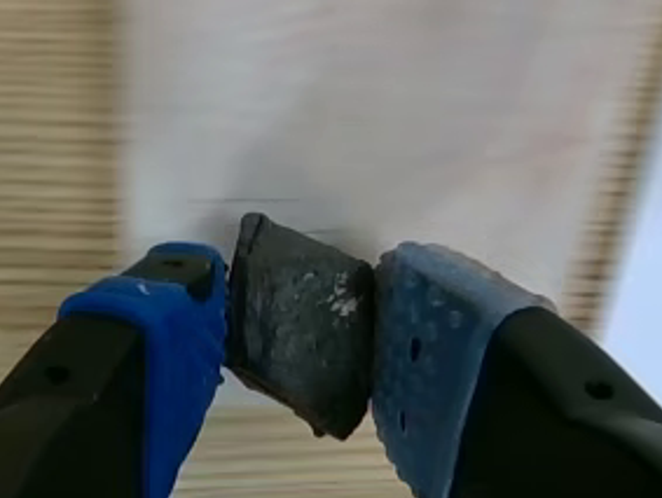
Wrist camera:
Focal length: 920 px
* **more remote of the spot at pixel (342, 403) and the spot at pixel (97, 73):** spot at pixel (342, 403)
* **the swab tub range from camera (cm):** not visible
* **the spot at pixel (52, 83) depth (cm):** 12
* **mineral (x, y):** (293, 328)
